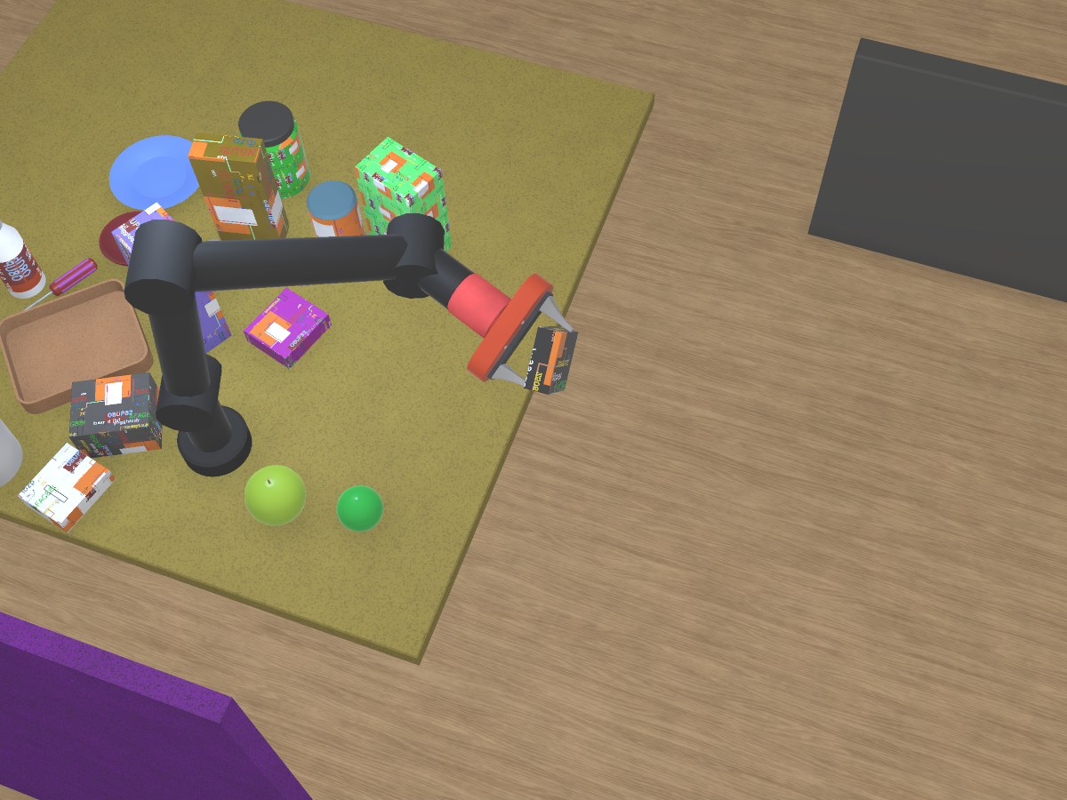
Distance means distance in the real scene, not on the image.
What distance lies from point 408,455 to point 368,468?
5.3 cm

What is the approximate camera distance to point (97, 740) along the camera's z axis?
1222 mm

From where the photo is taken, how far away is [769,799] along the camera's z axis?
2161 mm

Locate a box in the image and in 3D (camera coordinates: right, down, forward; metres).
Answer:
[67, 487], at (-0.578, 0.109, 1.572)

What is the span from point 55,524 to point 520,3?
6.572ft

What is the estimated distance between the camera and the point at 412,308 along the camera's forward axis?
172.6cm

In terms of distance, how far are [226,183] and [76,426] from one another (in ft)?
1.214

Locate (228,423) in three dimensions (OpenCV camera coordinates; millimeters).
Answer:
(-381, 30, 1588)

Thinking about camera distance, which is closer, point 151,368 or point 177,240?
point 177,240

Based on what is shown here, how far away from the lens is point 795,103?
2.939 meters

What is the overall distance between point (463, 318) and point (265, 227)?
0.442 meters

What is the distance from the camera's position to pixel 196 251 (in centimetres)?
128.7

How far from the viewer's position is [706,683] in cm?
226.4

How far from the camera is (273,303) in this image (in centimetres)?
170.2

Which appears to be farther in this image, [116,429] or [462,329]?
[462,329]

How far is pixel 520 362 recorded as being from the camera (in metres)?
1.679

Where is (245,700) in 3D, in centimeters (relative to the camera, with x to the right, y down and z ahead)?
(-51.5, 53.7, 227.0)

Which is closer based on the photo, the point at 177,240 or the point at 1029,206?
the point at 177,240
